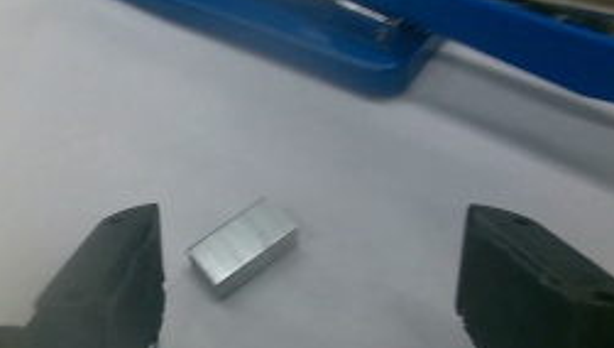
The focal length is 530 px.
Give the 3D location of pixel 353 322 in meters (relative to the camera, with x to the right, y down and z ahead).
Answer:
(0.010, 0.034, 0.120)

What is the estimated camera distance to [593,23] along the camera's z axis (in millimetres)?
132

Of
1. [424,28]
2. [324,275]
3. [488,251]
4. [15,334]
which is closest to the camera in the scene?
[15,334]

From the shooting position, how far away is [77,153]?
0.150m

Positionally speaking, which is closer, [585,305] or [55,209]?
[585,305]

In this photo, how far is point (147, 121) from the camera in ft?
0.517

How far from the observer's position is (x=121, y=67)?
172mm

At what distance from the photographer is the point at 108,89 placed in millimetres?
166

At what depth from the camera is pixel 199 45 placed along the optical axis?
17.9 centimetres

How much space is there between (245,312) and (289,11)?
9.7 centimetres

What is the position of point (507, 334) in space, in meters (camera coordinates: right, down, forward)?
(0.029, 0.024, 0.079)

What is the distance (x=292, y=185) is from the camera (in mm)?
143

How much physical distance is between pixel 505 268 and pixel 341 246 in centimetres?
5.6

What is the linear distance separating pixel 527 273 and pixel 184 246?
3.28 inches

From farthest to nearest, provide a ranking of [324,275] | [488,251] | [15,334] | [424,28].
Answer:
[424,28] → [324,275] → [488,251] → [15,334]

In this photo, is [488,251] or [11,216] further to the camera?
[11,216]

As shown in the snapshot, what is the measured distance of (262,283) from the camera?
0.412 ft

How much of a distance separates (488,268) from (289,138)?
0.081 meters

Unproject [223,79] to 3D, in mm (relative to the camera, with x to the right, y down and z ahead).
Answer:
(-26, -30, 168)

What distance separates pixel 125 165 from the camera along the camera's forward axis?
0.483 feet
